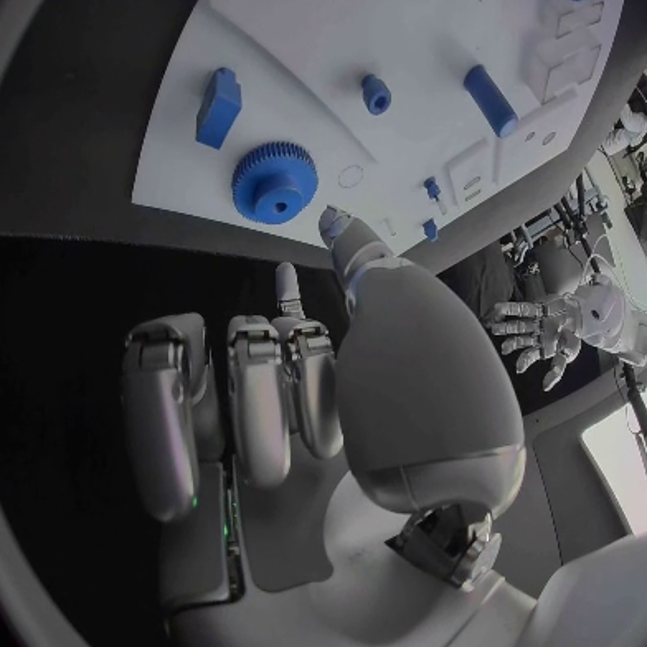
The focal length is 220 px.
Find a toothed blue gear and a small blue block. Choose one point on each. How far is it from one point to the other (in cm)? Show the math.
Toothed blue gear: pixel (271, 182), depth ≈ 12.5 cm
Small blue block: pixel (218, 106), depth ≈ 6.6 cm
Difference across the image ≈ 0.5 cm
Depth difference = 12.5 - 6.6 = 5.9 cm
Distance = √(difference across the image² + depth difference²) = √(0.5² + 5.9²) = 5.9 cm
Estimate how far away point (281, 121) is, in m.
0.107
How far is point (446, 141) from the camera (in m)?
0.166
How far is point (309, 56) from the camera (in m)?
0.071
